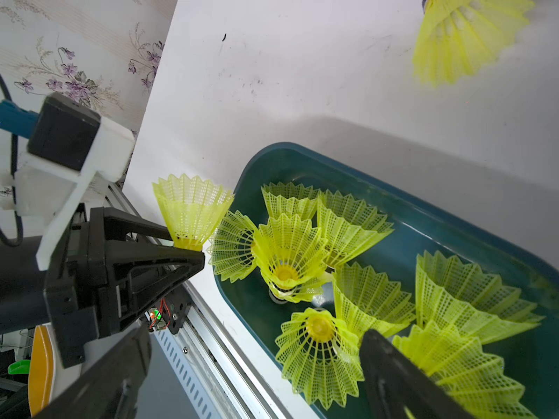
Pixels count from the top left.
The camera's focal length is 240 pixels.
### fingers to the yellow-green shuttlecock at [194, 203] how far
The yellow-green shuttlecock at [194, 203] is 126 mm away.

